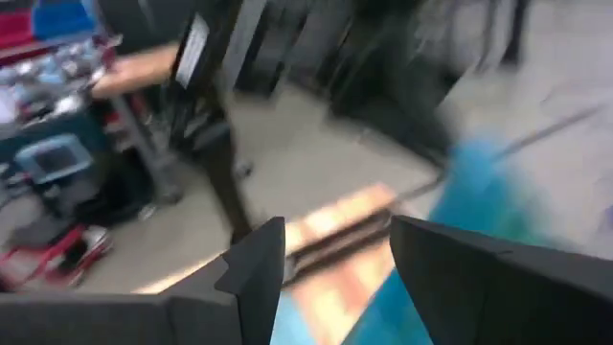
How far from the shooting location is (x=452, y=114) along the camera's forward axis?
273.8cm

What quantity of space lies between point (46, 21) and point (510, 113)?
4.871 m

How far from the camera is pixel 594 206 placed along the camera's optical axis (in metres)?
1.637

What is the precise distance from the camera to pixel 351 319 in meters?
0.599

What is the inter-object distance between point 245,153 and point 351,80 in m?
2.888

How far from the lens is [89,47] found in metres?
2.854

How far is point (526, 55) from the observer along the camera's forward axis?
353.6cm

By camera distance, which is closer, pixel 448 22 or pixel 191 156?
pixel 191 156

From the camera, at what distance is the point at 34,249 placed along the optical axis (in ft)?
6.074

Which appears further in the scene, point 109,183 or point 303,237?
point 109,183

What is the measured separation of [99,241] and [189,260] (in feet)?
2.356

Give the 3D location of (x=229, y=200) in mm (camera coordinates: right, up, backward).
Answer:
(-130, -43, -512)

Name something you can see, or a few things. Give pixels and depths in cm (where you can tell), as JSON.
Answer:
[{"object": "table", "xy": [144, 67], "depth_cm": 227.7}, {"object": "blurred bag", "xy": [479, 193]}]

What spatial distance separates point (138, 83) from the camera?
208.5 centimetres

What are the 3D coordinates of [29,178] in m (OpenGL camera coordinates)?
(-1.849, -0.027, -2.031)

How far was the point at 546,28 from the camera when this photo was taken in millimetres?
4100

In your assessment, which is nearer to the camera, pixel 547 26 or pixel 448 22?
pixel 448 22

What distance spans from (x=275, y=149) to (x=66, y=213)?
1.727 m
